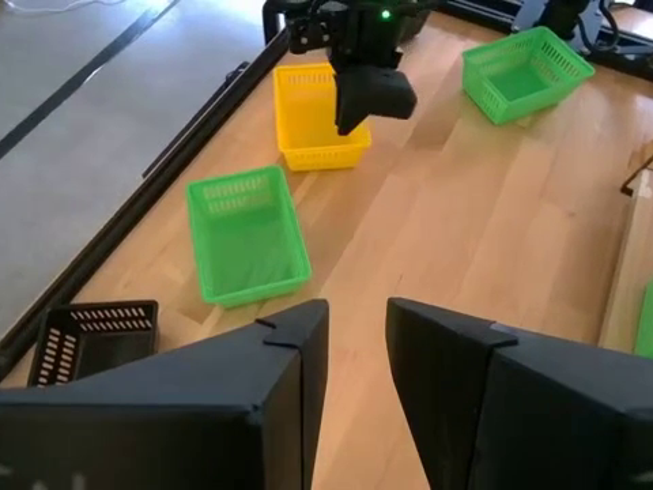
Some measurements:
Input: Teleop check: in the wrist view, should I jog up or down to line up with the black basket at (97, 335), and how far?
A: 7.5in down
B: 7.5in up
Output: A
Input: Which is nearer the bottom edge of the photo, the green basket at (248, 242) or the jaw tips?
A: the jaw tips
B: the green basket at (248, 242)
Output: A
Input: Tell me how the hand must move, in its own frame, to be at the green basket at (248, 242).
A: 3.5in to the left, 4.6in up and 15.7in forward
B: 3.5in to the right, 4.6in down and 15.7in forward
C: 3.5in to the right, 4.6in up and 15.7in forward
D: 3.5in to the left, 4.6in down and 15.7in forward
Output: D
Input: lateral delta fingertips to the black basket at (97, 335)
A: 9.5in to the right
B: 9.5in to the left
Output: B
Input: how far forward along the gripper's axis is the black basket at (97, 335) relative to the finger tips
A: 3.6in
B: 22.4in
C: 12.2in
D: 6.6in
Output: C
